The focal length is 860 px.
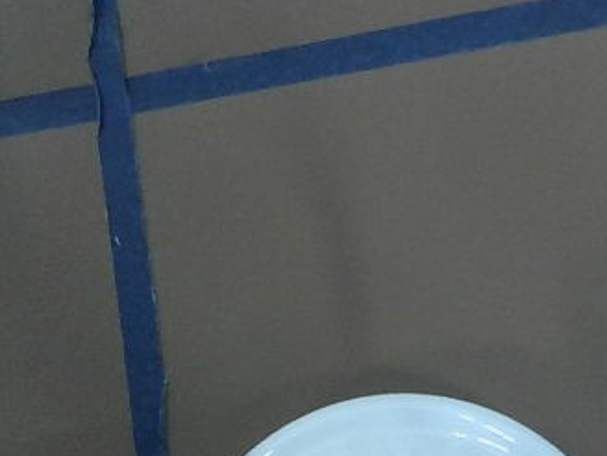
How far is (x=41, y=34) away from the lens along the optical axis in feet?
0.77

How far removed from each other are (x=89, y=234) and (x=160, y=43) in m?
0.05

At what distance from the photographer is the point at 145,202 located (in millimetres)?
222

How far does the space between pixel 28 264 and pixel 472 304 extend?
0.11 m

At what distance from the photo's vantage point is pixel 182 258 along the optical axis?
21.9cm

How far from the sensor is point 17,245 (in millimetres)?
227

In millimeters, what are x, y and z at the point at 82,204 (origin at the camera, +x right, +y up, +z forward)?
(-56, 6, 225)

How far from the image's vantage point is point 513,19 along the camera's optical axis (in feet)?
0.70

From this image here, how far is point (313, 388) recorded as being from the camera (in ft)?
0.69

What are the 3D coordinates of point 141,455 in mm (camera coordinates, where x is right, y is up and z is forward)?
(-39, -55, 214)

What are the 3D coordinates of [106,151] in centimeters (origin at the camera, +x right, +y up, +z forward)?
(-5.0, 1.9, 22.6)

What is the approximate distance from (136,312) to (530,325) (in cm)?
9.7

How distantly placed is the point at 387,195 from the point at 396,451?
0.204 ft

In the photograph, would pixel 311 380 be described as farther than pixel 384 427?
Yes

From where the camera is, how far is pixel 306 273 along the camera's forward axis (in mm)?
213

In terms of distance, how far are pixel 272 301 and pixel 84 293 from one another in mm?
48

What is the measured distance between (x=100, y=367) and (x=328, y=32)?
10.1 centimetres

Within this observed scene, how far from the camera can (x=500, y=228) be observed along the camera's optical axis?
20.6 centimetres

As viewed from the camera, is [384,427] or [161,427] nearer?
[384,427]

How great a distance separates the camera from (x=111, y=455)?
21.5 cm
